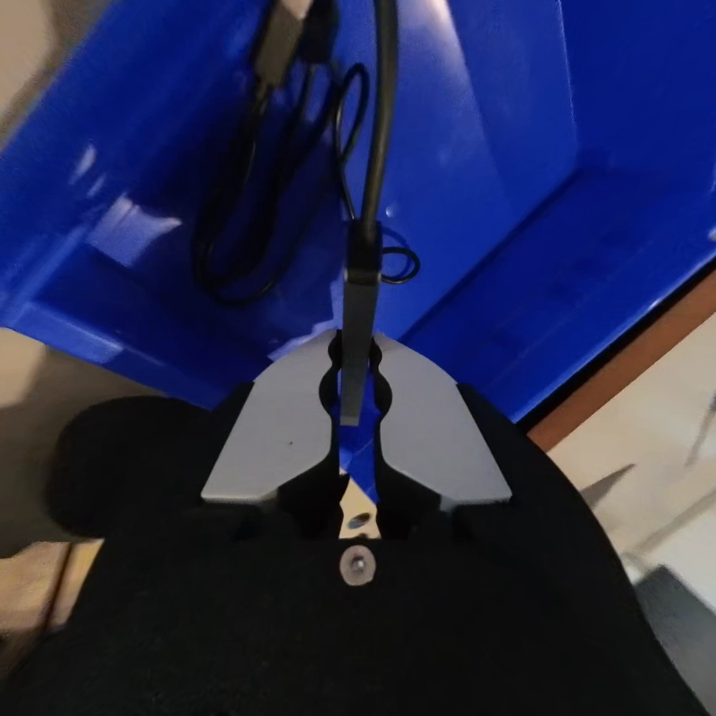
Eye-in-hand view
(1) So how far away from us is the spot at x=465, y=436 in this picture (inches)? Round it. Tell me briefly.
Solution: Relative to the camera, the spot at x=465, y=436 sits at a depth of 3 in.
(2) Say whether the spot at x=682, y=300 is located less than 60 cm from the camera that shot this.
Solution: Yes
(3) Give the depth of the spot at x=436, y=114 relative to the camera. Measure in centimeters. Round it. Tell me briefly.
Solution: Along the camera's viewing axis, the spot at x=436, y=114 is 17 cm out.
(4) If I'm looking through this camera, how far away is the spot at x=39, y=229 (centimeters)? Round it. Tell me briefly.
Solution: The spot at x=39, y=229 sits 8 cm from the camera.
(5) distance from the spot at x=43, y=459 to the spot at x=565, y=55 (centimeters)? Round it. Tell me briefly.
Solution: A string stretched from the spot at x=43, y=459 to the spot at x=565, y=55 would measure 40 cm.
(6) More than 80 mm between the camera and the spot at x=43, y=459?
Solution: Yes
